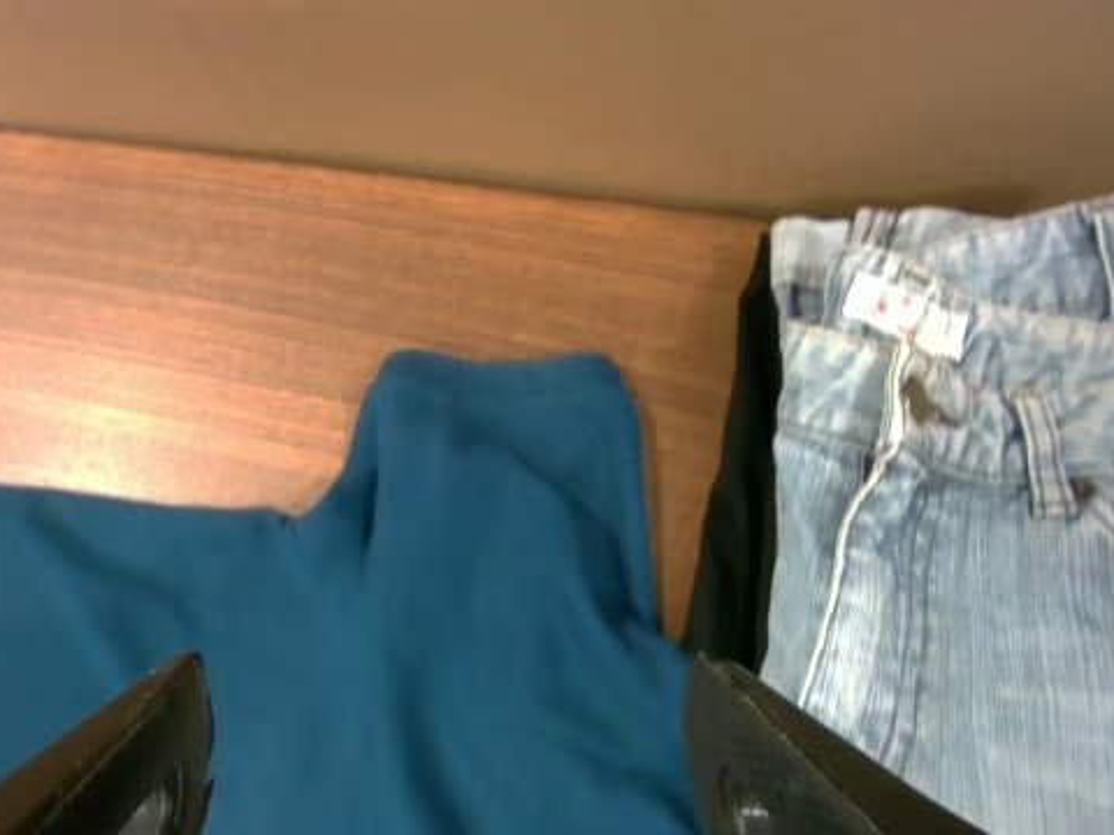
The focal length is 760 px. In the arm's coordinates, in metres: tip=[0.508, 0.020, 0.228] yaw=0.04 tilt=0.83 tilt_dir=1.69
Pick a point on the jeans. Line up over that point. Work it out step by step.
Jeans: at (994, 592)
Where the gripper would land: (513, 717)
Gap right in the image ≈ 0.165 m
Gap up in the image ≈ 0.038 m
Image right, in the arm's axes = (cos(yaw), sin(yaw)) = (cos(0.04), sin(0.04)) = (0.999, 0.040)
Image up, in the arm's axes = (-sin(yaw), cos(yaw)) = (-0.040, 0.999)
Move = gap right * image right + gap up * image up = 0.165 * (0.999, 0.040) + 0.038 * (-0.040, 0.999) = (0.163, 0.045) m
New position = tip + move = (0.508, 0.020) + (0.163, 0.045) = (0.671, 0.065) m
Distance to move = sqrt(0.163^2 + 0.045^2) = 0.169 m
Already lined up (within 0.02 m)? 0.169 >= 0.02, so no
